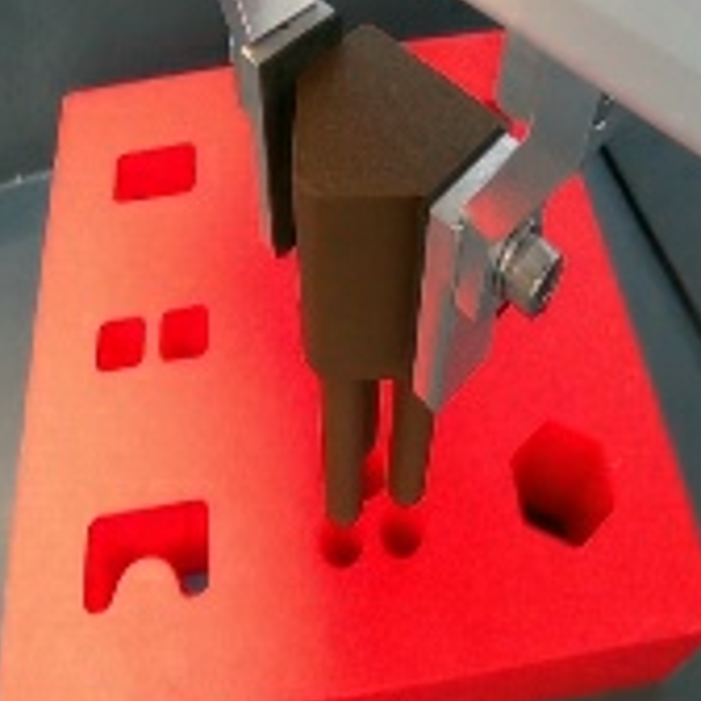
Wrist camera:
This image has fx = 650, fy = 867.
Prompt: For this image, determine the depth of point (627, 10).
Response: About 7.0 centimetres from the camera.

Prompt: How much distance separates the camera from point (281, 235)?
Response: Estimated at 16.5 centimetres.

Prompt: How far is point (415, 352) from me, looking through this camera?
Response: I'd say 14.4 centimetres.

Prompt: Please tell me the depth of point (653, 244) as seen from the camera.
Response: Estimated at 33.5 centimetres.

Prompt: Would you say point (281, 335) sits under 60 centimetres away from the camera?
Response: Yep

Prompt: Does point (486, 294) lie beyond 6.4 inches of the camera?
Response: Nope

